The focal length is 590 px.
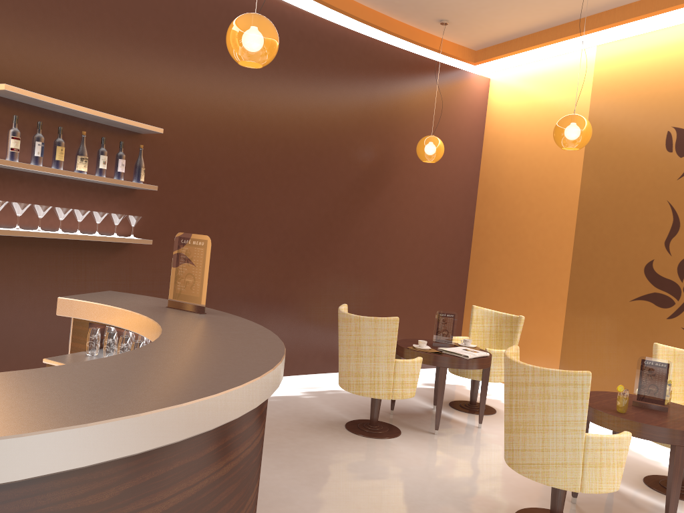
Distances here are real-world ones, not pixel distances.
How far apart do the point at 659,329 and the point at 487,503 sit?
107 inches

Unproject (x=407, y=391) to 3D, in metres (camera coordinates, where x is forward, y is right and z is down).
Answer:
(4.76, 0.53, 1.08)

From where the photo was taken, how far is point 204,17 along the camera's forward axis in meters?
5.09

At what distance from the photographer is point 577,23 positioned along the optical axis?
590 centimetres

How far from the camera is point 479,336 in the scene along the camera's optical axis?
6360 millimetres

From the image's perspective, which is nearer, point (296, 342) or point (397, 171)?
point (296, 342)

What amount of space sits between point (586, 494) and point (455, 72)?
497 cm

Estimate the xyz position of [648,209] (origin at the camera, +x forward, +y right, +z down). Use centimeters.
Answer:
(558, 289, -44)

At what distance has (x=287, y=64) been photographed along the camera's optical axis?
5808mm

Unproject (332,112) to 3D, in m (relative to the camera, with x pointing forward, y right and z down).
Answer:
(6.23, -0.09, -1.51)

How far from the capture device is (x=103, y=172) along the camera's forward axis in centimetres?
430

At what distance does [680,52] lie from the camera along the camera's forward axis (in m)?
5.43

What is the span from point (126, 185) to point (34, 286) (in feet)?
3.13

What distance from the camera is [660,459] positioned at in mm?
5044

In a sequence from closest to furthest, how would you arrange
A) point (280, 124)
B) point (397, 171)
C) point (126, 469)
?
point (126, 469) < point (280, 124) < point (397, 171)

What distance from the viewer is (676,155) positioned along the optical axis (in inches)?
212

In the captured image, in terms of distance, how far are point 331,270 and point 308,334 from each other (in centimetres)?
73

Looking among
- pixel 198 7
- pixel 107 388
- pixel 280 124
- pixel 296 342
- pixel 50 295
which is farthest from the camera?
pixel 296 342

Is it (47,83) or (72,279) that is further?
(72,279)

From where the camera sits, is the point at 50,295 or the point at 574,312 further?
the point at 574,312

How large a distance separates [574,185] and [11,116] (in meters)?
5.23

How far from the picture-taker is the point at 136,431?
4.63ft

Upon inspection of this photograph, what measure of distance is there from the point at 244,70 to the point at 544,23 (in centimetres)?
312
